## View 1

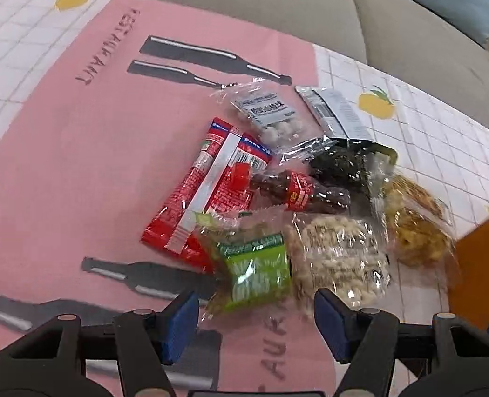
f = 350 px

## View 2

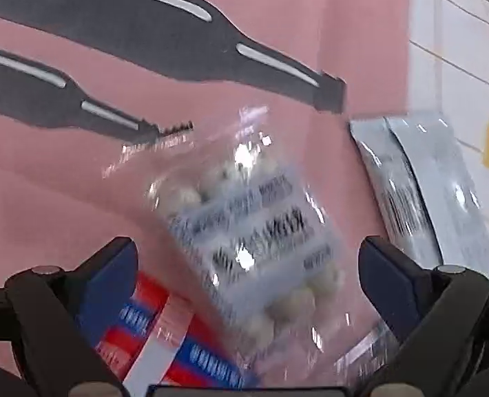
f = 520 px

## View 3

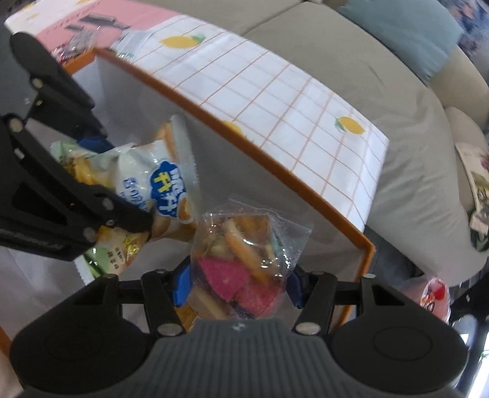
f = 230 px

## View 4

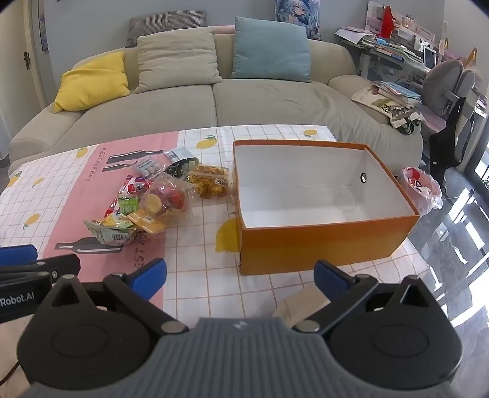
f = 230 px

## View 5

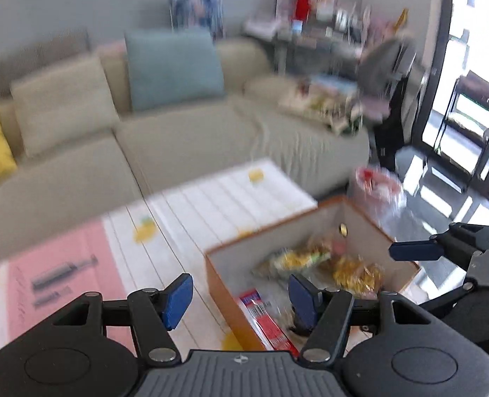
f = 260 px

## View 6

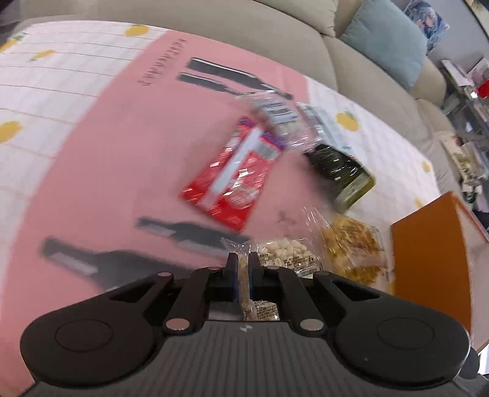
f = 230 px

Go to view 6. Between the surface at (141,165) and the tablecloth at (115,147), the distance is 1.4 in.
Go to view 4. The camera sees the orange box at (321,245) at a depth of 12.0 in.
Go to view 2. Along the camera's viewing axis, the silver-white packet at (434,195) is 8.6 in out.
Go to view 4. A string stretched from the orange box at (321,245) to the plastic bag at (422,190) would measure 34.2 in.
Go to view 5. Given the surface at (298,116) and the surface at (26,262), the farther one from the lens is the surface at (298,116).
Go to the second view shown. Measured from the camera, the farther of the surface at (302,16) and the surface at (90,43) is the surface at (302,16).
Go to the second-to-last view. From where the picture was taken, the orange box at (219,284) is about 13.7 in away.
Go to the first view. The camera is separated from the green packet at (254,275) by 7.9 in.
